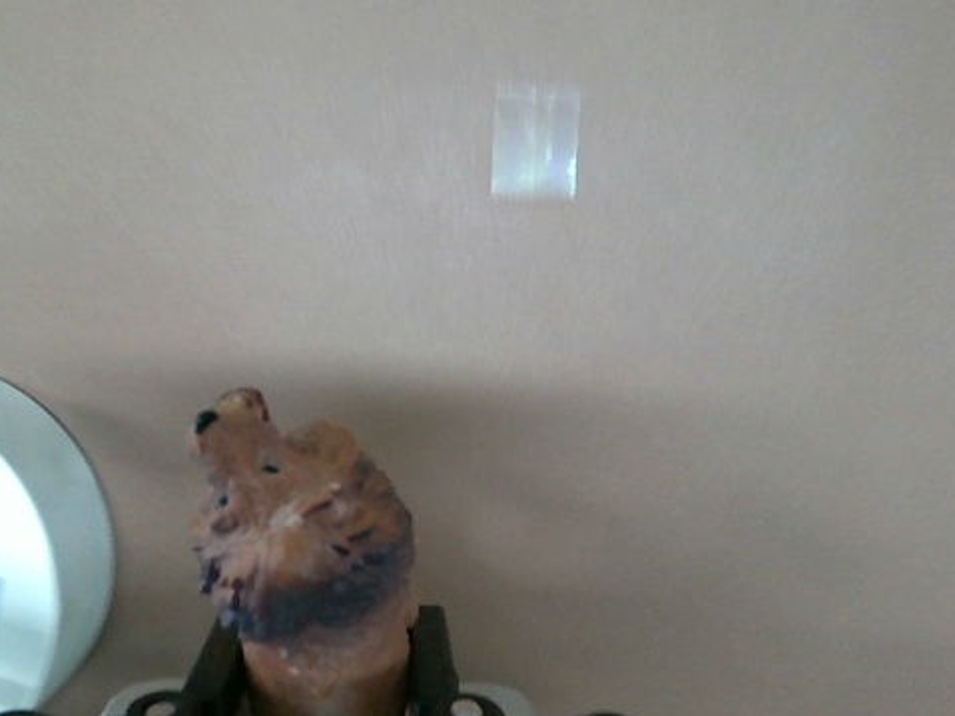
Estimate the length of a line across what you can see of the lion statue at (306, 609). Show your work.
True span ≈ 3.4 cm
Opposite edges: (220, 613), (415, 604)
Span in the image = √((415 - 220)² + (613 - 604)²) = 195 px
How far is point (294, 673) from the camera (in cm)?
13.1
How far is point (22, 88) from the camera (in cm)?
22.4
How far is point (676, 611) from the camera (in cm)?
22.6
